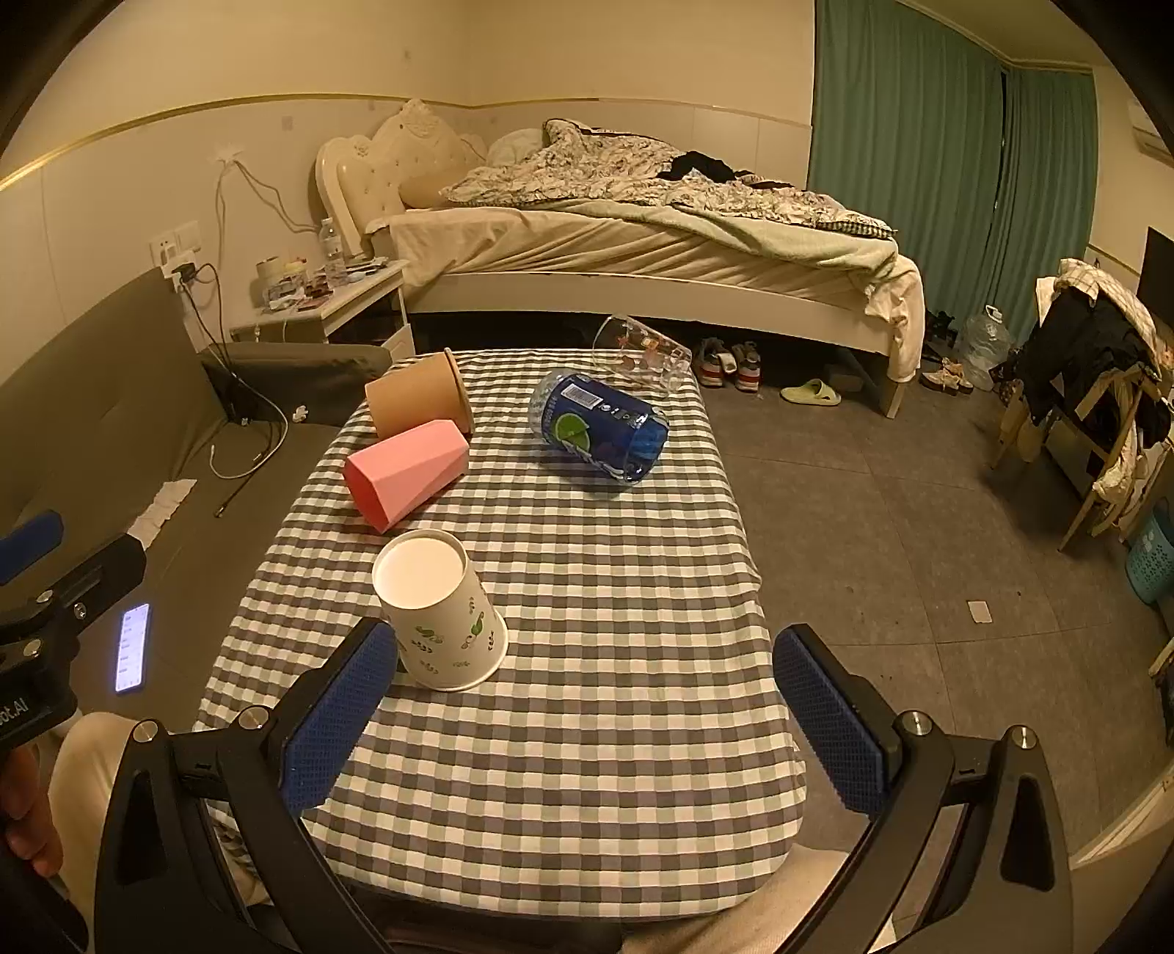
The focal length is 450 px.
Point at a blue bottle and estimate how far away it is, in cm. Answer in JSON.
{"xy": [602, 434], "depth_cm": 35.8}
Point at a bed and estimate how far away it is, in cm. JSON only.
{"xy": [624, 243], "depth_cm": 124.4}
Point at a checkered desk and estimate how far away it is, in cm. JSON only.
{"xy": [588, 734], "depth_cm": 23.1}
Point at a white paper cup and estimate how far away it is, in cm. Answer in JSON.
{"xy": [441, 624], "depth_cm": 21.4}
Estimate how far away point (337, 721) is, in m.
0.070
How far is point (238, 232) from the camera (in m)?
0.856
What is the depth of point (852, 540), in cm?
101.0
